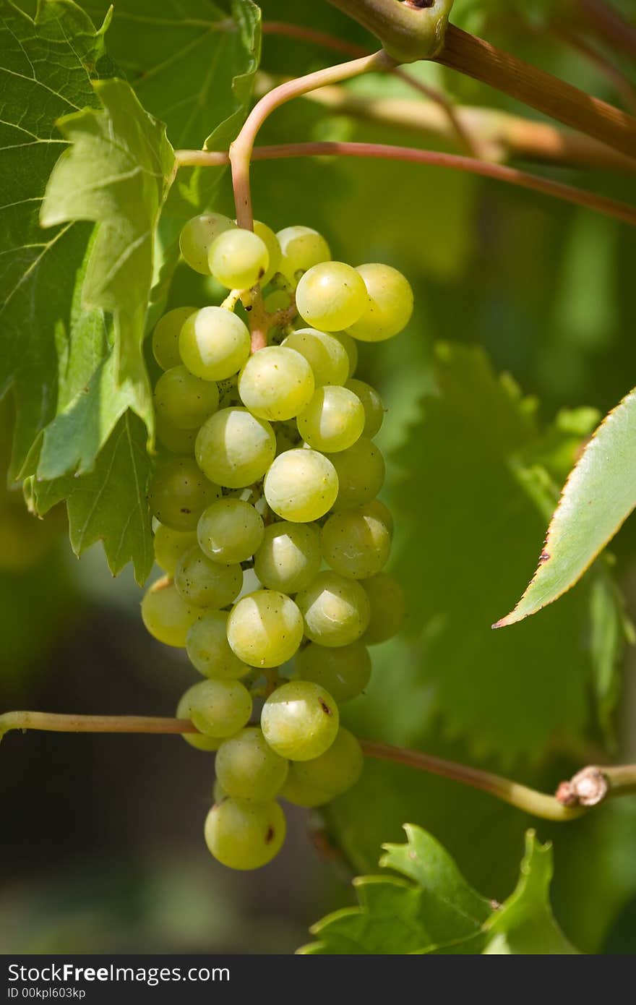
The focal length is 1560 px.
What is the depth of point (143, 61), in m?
0.410
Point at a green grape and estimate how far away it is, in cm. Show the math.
Pixel: (235, 447)
Endpoints: (196, 454), (275, 440)
Span in the image = sqrt((275 - 196)**2 + (454 - 440)**2) = 80 px
Physical span ~ 1.7 cm
Depth = focal length * physical span / span in the image = 1560 * 1.7 / 80 = 33.1 cm
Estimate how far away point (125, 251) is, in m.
0.316
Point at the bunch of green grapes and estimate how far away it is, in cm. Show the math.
Pixel: (272, 520)
Endpoints: (262, 862), (277, 234)
Span in the image = sqrt((277 - 262)**2 + (862 - 234)**2) = 628 px
Physical span ~ 14.0 cm
Depth = focal length * physical span / span in the image = 1560 * 14.0 / 628 = 34.8 cm
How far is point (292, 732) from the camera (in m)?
0.340
